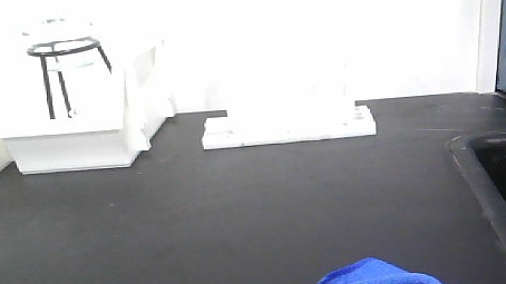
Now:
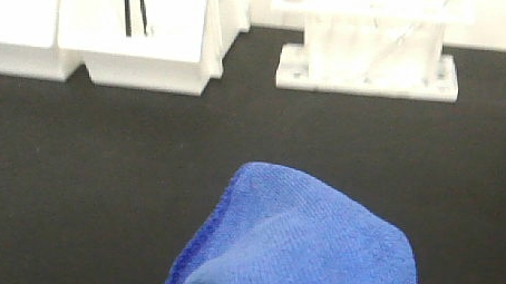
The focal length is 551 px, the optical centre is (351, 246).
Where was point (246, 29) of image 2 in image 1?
[172, 115]
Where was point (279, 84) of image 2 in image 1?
[206, 146]
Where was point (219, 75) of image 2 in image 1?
[146, 149]
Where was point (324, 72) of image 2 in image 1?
[249, 131]
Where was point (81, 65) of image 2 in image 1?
[11, 163]
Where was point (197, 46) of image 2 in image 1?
[119, 115]
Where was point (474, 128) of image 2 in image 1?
[396, 149]
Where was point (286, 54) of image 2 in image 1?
[211, 124]
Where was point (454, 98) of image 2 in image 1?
[373, 132]
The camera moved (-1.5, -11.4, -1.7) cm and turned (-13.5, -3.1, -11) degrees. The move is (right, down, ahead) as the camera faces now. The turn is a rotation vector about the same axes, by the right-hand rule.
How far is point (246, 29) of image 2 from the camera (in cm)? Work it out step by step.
Same point in image 1: (172, 115)
Lens distortion: small
Corrected for the turn = (172, 115) rotated by (13.5, 3.1, 11) degrees = (232, -62)
Shift in y = -62 - 29 = -91 px
Pixels from centre = -62 - 246 = -308 px
Depth = (focal length * move down - pixels from centre * move ahead) / shift = (551 * (-11.4) - (-308) * (-1.7)) / (-91) = (-6281.4 - 523.6) / (-91) = -6805 / (-91) = 74.8 cm
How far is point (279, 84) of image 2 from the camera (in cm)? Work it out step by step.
Same point in image 1: (206, 146)
Lens distortion: small
Corrected for the turn = (206, 146) rotated by (13.5, 3.1, 11) degrees = (263, -20)
Shift in y = -20 - 84 = -104 px
Pixels from centre = -20 - 246 = -266 px
Depth = (focal length * move down - pixels from centre * move ahead) / shift = (551 * (-11.4) - (-266) * (-1.7)) / (-104) = (-6281.4 - 452.2) / (-104) = -6733.6 / (-104) = 64.7 cm
